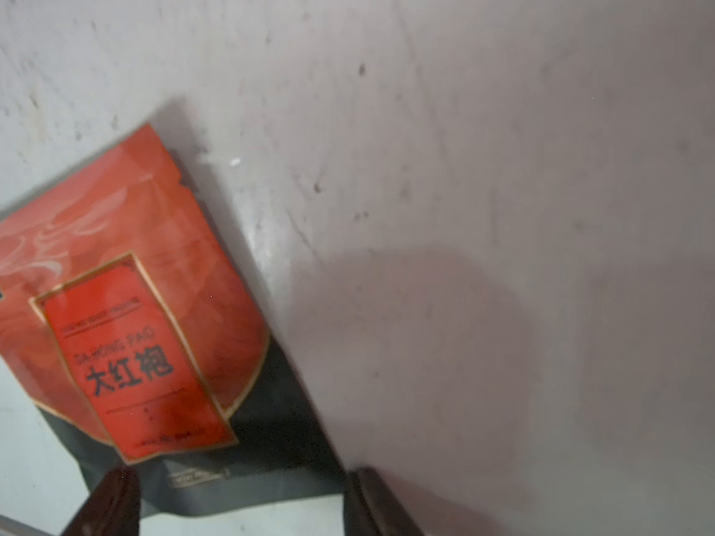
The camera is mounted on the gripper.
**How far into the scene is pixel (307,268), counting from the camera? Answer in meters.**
Looks like 0.082 meters.

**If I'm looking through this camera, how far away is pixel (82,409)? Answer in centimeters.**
9.2 centimeters from the camera.

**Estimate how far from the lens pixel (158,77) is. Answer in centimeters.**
Around 7.0 centimeters.

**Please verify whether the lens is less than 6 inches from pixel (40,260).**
yep

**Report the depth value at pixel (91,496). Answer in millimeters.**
72 millimeters.

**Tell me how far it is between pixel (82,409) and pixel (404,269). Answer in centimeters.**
Somewhere around 8.5 centimeters.

